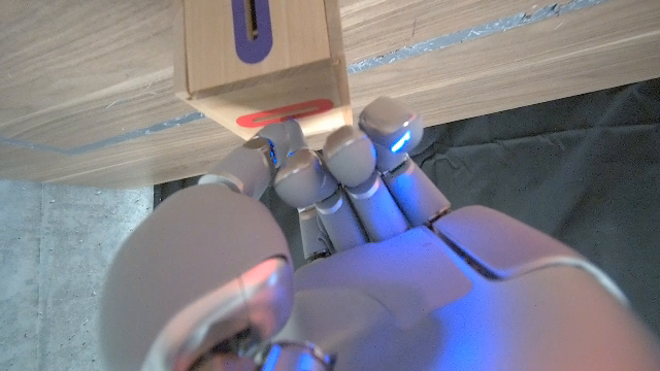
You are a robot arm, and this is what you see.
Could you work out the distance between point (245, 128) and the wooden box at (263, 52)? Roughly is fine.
6cm
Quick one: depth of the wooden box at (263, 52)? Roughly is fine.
11cm
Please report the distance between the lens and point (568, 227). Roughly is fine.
46cm
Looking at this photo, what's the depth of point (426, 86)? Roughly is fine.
33cm
